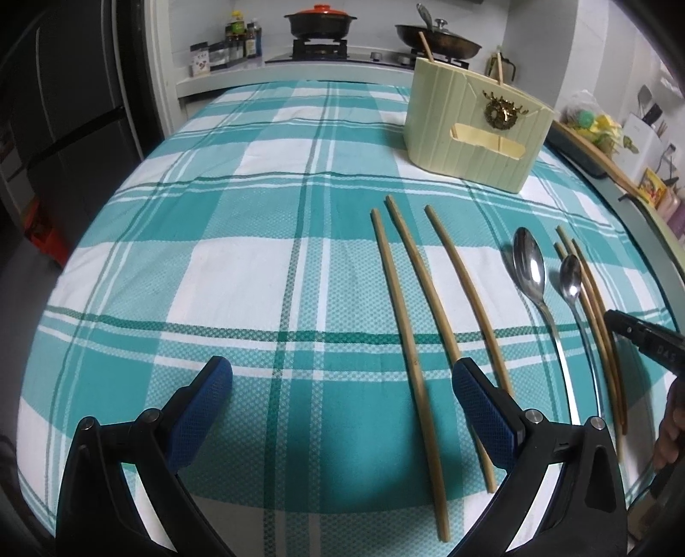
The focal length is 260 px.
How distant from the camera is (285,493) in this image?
9.4cm

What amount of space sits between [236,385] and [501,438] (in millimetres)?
125

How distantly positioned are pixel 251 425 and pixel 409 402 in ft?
0.27

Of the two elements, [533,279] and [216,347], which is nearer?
[216,347]

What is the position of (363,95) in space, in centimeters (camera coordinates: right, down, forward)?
(4.9, -40.3, 46.4)

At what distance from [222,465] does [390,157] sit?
322 millimetres

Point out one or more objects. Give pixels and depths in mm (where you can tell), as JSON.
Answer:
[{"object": "teal checked tablecloth", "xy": [213, 265], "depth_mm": 173}, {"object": "pale green utensil holder", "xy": [475, 128], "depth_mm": 215}, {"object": "wok", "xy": [436, 36]}]

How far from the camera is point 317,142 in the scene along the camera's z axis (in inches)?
11.62

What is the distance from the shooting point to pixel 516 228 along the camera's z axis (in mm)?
224

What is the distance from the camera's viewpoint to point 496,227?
21.9cm

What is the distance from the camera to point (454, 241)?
20.1 cm

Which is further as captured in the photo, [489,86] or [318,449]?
[489,86]

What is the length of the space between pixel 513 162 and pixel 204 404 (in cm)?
34.7

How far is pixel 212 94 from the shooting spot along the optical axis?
1.754ft

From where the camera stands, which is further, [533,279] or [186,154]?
[186,154]

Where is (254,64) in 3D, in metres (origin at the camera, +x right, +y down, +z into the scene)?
(-0.252, -0.647, 0.551)

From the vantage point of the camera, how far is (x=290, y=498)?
9.3cm

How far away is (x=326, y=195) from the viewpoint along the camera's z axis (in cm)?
22.6
